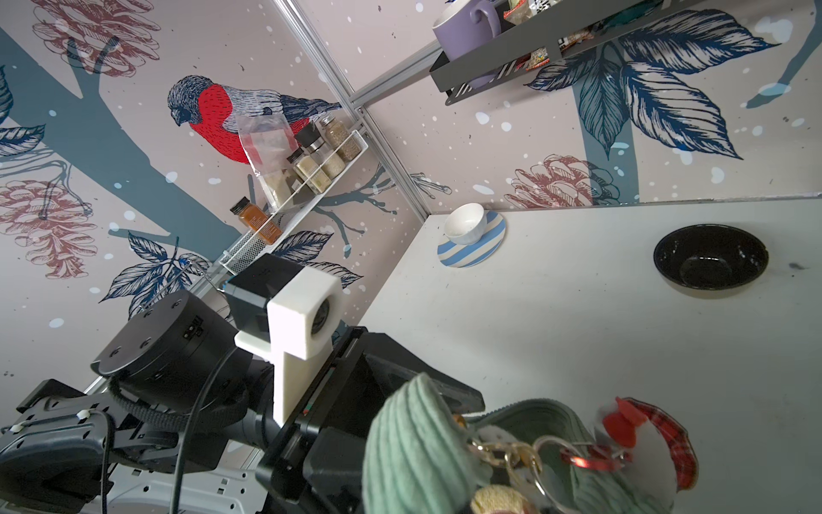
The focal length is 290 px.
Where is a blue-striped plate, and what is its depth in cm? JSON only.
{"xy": [458, 255], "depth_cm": 78.1}
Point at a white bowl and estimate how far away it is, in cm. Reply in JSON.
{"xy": [458, 227], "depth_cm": 80.0}
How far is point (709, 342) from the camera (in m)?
0.39
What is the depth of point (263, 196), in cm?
72.4
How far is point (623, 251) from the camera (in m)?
0.54
